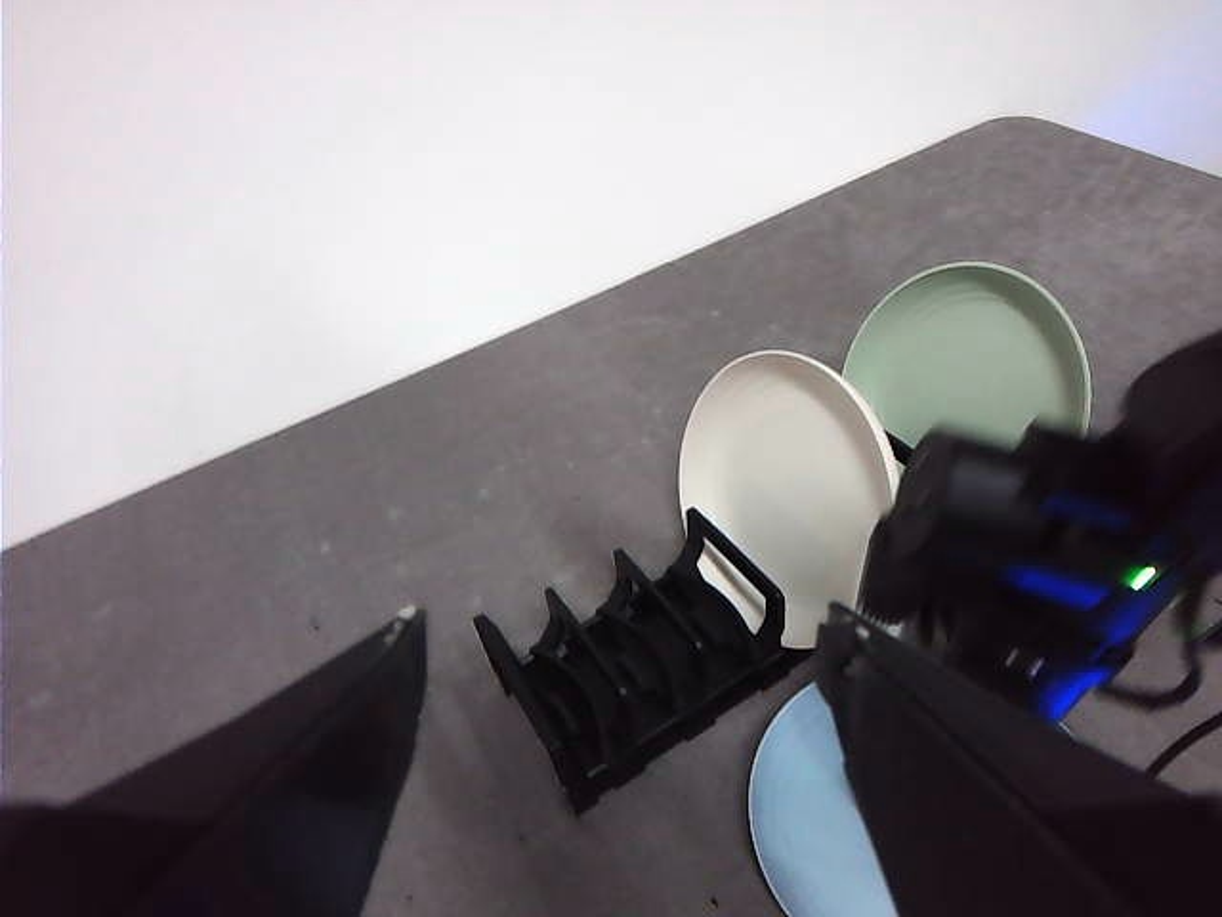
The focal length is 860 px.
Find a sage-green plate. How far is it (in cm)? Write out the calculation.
Position in the image: (969, 348)
Opposite edges: (850, 353), (1083, 353)
Size in pixels = 1083 − 850 = 233 px
Physical size ≈ 16.9 cm
Distance from the camera = focal length × physical size ÷ size in pixels = 860 × 16.9 ÷ 233 = 62.4 cm
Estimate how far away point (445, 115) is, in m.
0.80
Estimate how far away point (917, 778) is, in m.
0.10
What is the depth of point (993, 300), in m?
0.61
